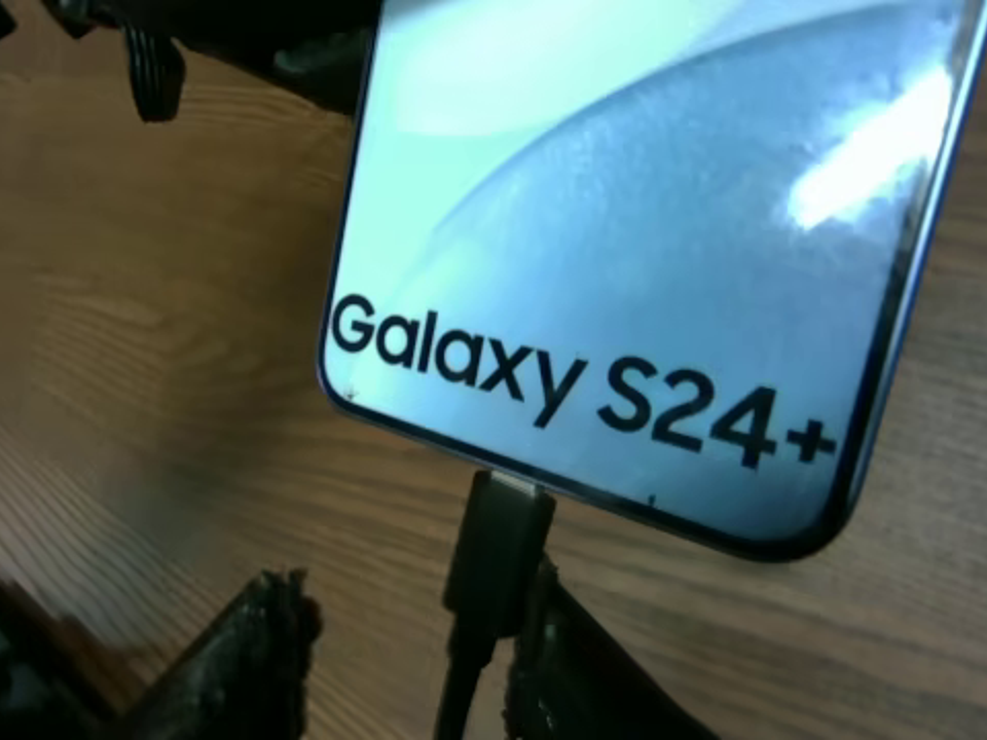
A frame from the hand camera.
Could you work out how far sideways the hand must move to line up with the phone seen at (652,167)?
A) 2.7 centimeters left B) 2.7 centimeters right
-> B
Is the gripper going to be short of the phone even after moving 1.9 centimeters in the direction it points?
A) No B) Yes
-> A
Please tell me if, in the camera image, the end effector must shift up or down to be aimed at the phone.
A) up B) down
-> A
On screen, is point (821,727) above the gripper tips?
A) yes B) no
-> B
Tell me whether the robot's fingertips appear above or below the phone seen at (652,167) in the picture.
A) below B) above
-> A
